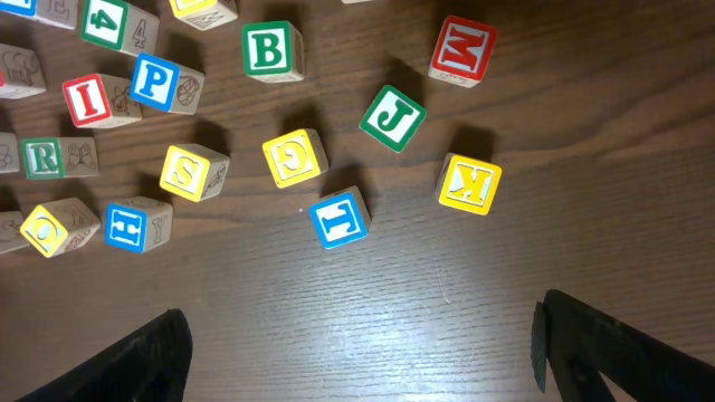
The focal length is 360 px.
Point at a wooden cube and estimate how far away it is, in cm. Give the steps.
Pixel: (274, 63)
Opposite edges: (244, 53), (303, 50)
Size in pixels = √((303 - 244)² + (53 - 50)²) = 59 px
Actual size ≈ 3.7 cm
Distance from the camera = focal length × actual size / size in pixels = 360 × 3.7 / 59 = 22.6 cm
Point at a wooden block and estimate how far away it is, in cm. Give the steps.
Pixel: (60, 225)
Opposite edges: (37, 206), (82, 245)
Size in pixels = √((82 - 37)² + (245 - 206)²) = 60 px
Actual size ≈ 4.2 cm
Distance from the camera = focal length × actual size / size in pixels = 360 × 4.2 / 60 = 25.2 cm
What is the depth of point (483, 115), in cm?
23.5
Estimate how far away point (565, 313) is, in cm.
8.4
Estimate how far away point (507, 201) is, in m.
0.242
